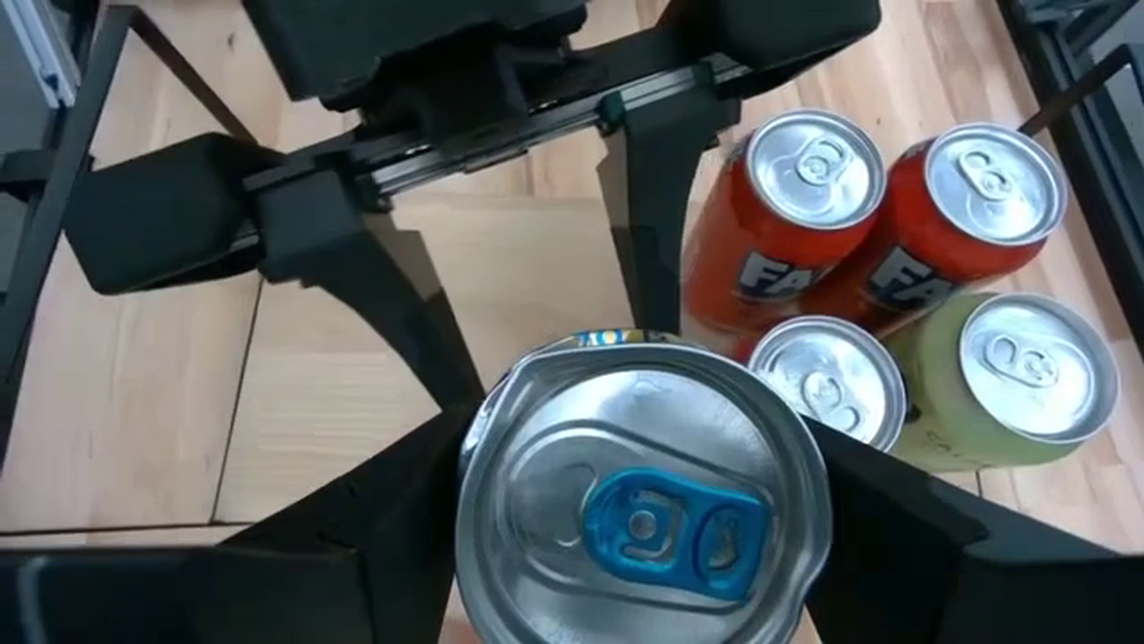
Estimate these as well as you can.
In the real world, how wide is the red can at (783,222)?
A: 5.9 centimetres B: 2.7 centimetres
A
Give the depth of the red can at (783,222) relative to the camera.
A: 22.2 centimetres B: 31.9 centimetres
A
What distance separates the slim can at (1007,364) from the camera?
A: 20.0 centimetres B: 11.7 centimetres
A
